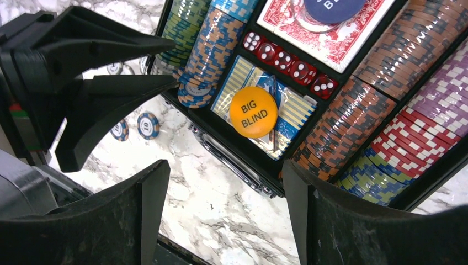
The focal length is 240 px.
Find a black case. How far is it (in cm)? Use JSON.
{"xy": [203, 118], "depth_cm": 25.6}
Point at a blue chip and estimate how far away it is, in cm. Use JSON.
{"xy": [148, 123], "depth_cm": 34.3}
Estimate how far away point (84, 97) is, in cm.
18.4
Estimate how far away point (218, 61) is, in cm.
23.4
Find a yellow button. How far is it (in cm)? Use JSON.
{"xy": [252, 109], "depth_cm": 22.3}
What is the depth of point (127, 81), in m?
0.211
